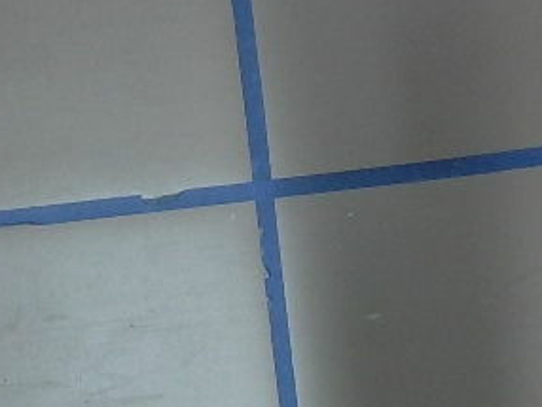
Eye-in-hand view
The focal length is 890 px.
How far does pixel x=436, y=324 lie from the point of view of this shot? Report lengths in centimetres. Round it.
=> ~46 centimetres.
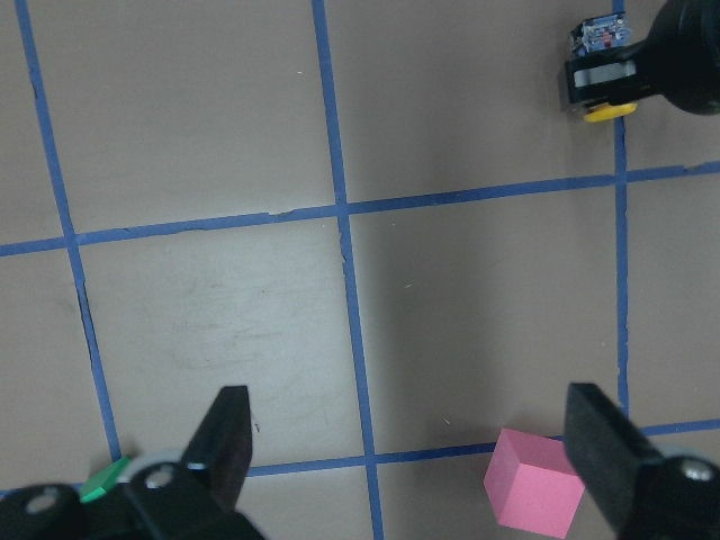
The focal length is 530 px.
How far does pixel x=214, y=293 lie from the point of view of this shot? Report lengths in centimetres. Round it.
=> ~46 centimetres.
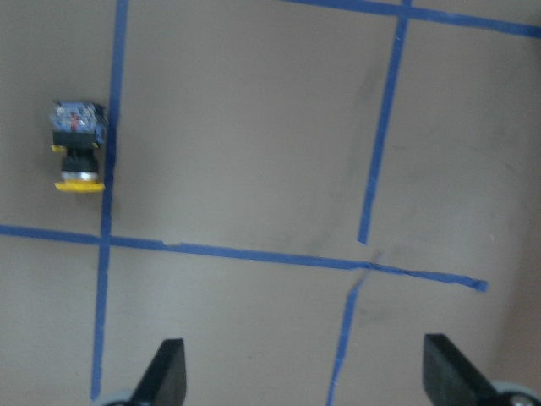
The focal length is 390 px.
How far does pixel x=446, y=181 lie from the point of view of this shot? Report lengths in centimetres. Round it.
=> ~37 centimetres.
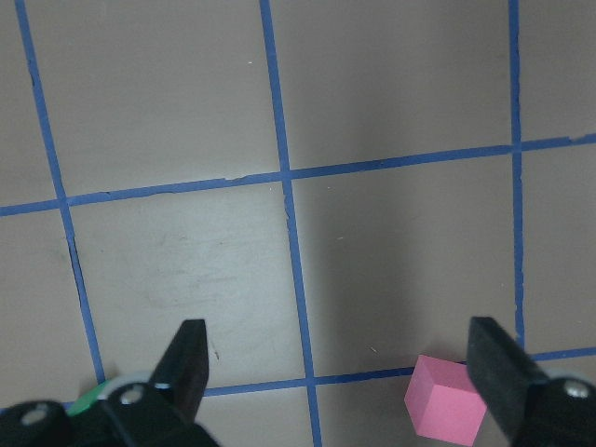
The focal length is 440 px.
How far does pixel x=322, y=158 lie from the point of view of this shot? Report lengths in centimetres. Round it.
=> ~45 centimetres.
